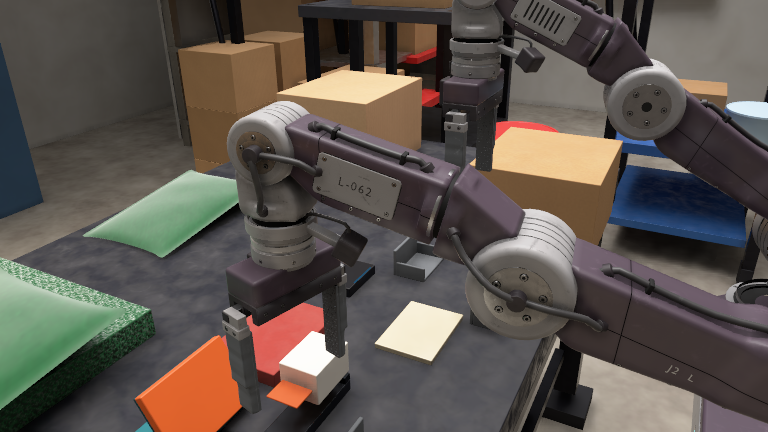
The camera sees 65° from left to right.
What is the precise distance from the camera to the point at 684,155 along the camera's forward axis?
2.436ft

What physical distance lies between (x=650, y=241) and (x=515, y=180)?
7.400 ft

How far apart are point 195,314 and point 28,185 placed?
310.5cm

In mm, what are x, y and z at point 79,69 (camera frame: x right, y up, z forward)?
(-2477, 1192, 4870)

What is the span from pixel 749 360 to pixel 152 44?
5807 millimetres

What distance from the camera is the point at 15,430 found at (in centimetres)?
80.5

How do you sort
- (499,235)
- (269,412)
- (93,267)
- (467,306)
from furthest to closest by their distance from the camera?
(93,267), (467,306), (269,412), (499,235)

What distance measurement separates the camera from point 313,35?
2.134 m

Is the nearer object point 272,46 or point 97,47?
point 272,46

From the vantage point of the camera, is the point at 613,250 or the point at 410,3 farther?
the point at 613,250

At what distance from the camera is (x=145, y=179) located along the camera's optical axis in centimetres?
401.4

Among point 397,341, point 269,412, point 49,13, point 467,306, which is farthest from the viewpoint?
point 49,13

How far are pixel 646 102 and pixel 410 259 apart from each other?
608mm

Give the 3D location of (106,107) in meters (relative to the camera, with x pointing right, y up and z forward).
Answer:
(-2.392, 0.935, 5.161)

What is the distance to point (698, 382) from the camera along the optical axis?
0.470 meters

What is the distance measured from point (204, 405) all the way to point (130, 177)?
363.0cm

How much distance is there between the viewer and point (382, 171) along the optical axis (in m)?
0.497

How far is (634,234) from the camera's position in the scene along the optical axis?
320.0 centimetres

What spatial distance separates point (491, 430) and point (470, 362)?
0.466 ft

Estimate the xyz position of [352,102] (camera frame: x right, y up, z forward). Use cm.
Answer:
(-8.1, 29.0, 153.2)

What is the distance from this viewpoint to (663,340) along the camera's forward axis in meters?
0.466

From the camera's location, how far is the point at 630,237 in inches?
124.76

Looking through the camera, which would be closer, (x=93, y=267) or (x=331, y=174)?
(x=331, y=174)
